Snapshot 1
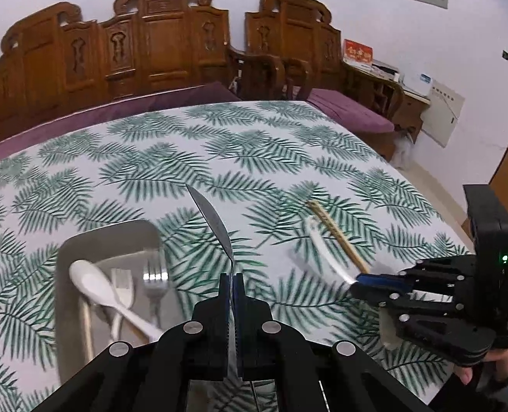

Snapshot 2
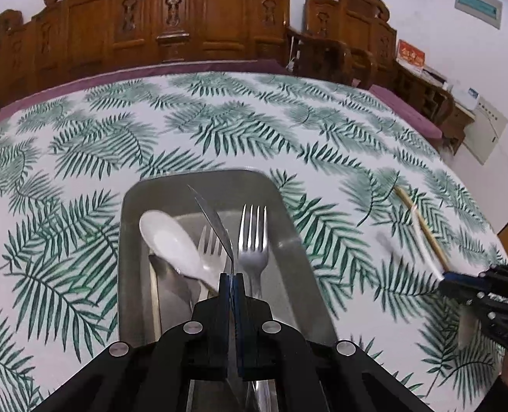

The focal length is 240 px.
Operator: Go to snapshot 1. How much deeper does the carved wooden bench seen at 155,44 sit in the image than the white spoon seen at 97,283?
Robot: 737 mm.
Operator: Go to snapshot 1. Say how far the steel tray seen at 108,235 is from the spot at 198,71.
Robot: 1166 mm.
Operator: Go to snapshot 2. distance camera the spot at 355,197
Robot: 285 mm.
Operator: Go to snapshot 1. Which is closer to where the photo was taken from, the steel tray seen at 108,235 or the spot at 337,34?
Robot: The steel tray seen at 108,235.
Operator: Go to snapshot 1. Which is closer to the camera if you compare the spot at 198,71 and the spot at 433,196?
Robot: The spot at 198,71.
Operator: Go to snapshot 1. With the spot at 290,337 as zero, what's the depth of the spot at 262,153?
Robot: 388 mm.
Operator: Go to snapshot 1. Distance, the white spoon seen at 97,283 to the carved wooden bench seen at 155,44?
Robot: 1228 mm.
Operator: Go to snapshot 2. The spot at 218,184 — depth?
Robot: 202 mm.
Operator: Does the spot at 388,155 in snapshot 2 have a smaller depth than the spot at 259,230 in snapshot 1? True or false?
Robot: False.
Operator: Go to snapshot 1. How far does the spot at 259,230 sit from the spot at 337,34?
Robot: 1668 mm.
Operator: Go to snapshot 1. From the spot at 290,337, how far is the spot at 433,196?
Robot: 1884 mm.
